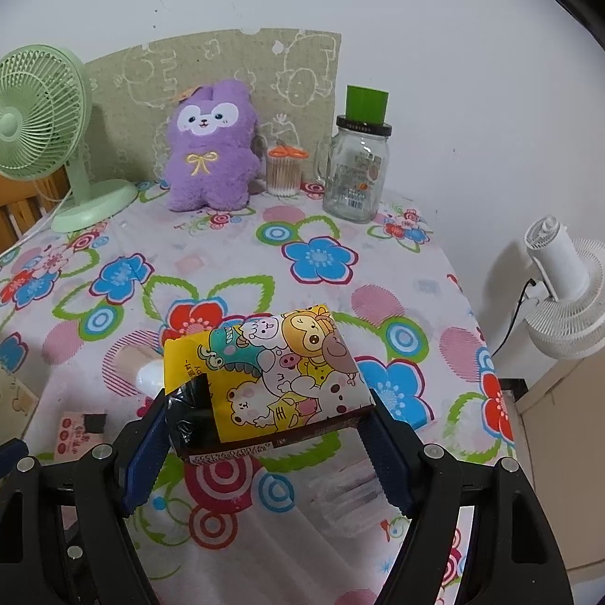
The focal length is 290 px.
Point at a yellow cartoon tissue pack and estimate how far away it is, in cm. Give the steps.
Pixel: (258, 385)
Endpoints: (246, 321), (279, 446)
Size in the image = √((279 - 246)² + (446 - 321)²) = 129 px
Real size ≈ 4.8 cm
Distance from the camera = focal length · real size / size in the image = 290 · 4.8 / 129 = 10.8 cm
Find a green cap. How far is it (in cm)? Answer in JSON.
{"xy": [366, 104], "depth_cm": 25.4}
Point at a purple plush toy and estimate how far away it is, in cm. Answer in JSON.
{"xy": [211, 166], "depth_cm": 33.8}
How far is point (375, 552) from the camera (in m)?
0.121
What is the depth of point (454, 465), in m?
0.061
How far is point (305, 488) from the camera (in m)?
0.153
